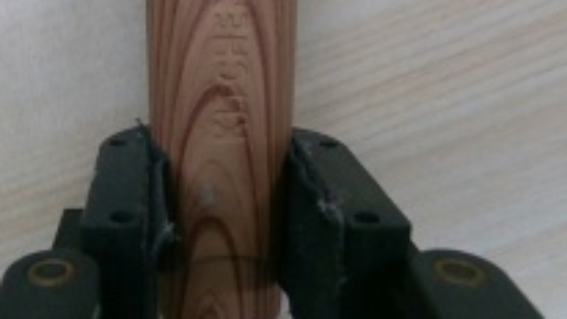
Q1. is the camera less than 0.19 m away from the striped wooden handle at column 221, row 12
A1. Yes.

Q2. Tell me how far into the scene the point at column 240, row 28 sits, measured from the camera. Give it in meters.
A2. About 0.092 m.

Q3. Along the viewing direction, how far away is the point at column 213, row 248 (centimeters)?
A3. About 10.0 cm.

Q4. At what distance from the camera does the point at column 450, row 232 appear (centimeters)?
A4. About 15.1 cm.

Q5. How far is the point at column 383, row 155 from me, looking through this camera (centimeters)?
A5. About 14.5 cm.

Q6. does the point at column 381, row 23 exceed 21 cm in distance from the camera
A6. No.

